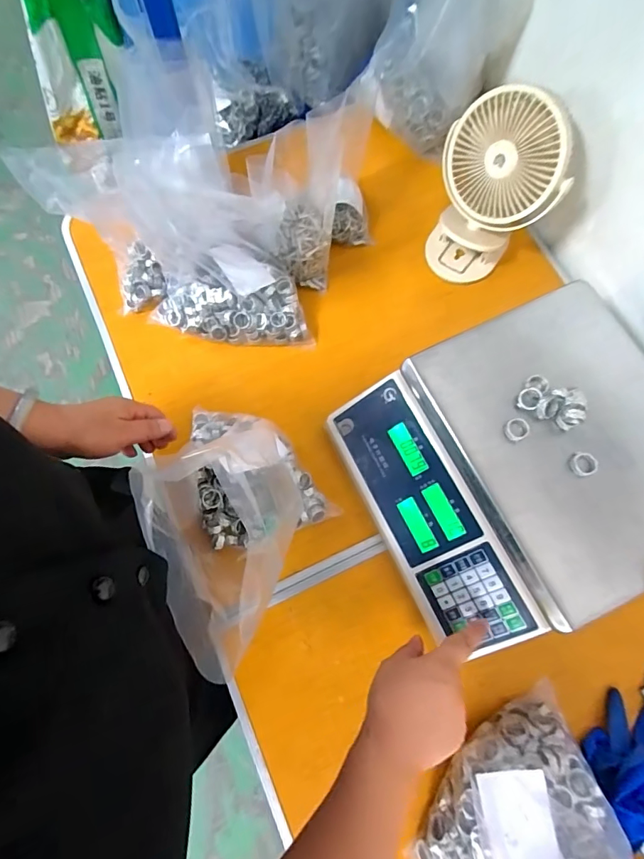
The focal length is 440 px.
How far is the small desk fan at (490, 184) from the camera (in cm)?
53.1
